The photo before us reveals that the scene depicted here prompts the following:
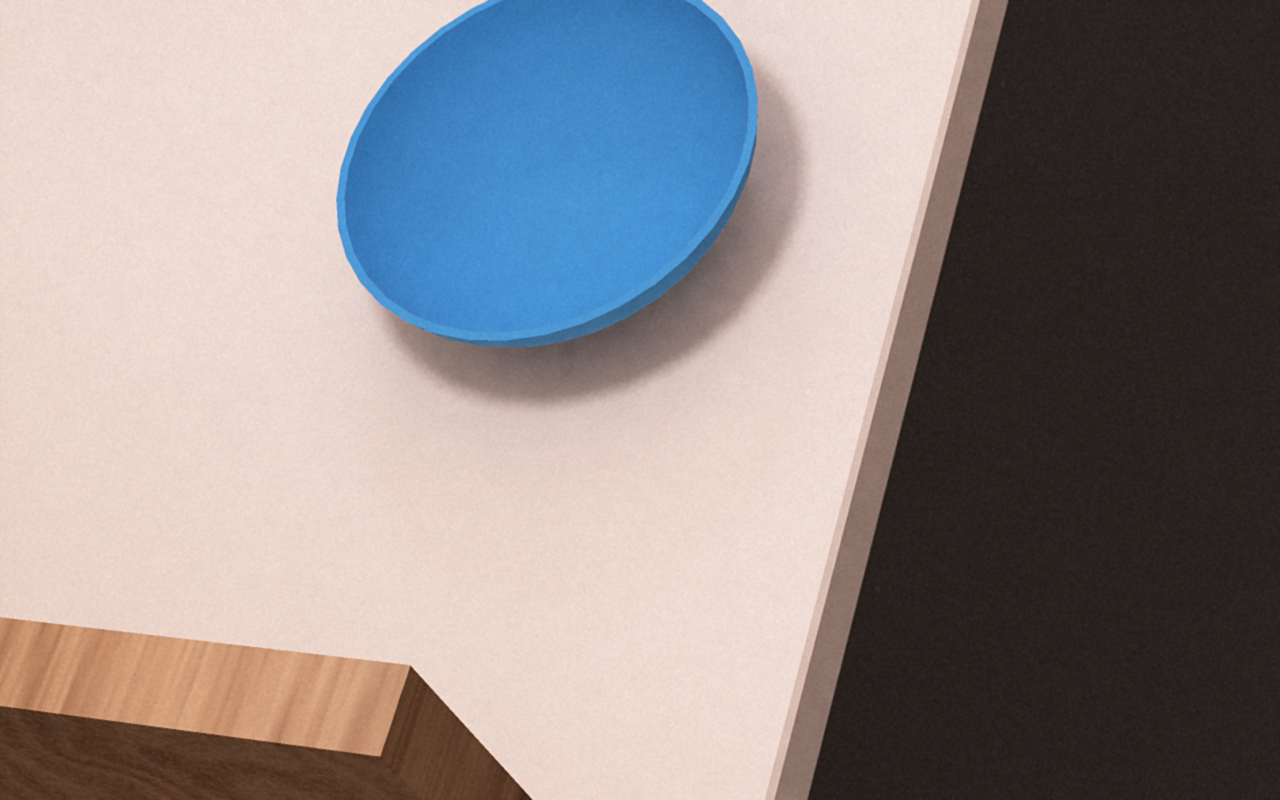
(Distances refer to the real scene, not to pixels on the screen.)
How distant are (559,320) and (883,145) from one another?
0.12 meters

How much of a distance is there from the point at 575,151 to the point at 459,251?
2.03 inches

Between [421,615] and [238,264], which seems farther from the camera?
[238,264]

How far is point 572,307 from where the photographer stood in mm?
867

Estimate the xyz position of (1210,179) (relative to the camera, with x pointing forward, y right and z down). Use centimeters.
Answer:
(155.5, 32.8, -12.7)

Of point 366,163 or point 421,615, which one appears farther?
point 366,163

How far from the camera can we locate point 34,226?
3.198 feet

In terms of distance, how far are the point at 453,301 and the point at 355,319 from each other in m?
0.04

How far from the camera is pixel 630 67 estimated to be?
0.90m

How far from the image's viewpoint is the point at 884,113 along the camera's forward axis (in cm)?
87.2

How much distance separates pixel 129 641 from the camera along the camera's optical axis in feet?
1.87

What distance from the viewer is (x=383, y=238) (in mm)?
886

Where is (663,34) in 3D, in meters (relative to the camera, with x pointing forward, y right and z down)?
(0.892, 0.008, -0.121)

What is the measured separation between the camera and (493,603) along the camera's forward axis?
0.82 m

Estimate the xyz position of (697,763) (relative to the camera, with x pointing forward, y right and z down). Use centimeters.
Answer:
(77.2, 1.6, 10.4)

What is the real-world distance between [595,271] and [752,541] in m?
0.12

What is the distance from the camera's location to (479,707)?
0.81 metres

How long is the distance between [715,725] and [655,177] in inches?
7.83

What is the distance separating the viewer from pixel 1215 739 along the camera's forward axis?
4.519ft

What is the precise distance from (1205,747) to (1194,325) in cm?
25.6
